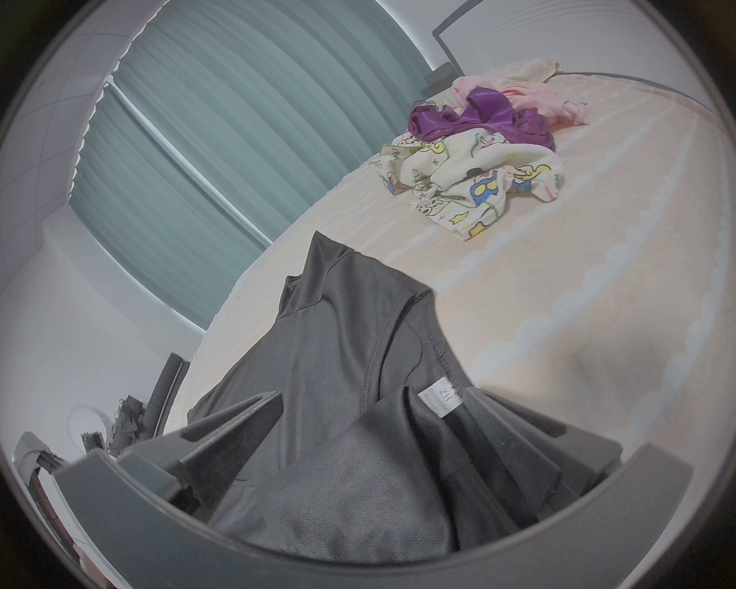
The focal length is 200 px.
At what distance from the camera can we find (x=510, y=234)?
14.2 cm

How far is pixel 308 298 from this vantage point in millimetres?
278

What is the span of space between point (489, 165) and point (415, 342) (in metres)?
0.188

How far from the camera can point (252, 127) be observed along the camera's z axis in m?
0.979

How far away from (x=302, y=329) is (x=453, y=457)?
213 millimetres

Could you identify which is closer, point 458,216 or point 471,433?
point 471,433

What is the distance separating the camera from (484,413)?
71 mm

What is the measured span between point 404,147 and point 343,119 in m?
1.280

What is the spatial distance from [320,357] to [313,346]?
2.1 cm

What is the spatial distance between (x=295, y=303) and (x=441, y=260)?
219 millimetres

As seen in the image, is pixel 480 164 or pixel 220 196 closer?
pixel 480 164

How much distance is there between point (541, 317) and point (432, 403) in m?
0.084

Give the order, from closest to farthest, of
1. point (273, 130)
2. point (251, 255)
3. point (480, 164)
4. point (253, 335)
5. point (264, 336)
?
point (480, 164)
point (264, 336)
point (253, 335)
point (273, 130)
point (251, 255)

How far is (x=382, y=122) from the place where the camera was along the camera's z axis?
44.05 inches

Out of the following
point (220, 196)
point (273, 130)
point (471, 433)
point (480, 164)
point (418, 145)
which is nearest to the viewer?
point (471, 433)

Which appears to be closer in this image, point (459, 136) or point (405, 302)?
point (405, 302)

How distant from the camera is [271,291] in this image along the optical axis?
0.479 metres

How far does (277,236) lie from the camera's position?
151.0cm

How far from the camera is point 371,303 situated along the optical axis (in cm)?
18.8

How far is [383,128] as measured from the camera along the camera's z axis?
114.4 centimetres

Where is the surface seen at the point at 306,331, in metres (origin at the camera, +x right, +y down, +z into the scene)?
(-0.074, 0.045, 0.236)

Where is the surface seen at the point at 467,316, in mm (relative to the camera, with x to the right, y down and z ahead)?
(70, 16, 130)

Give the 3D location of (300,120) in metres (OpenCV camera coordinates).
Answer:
(-0.447, -1.160, 1.024)
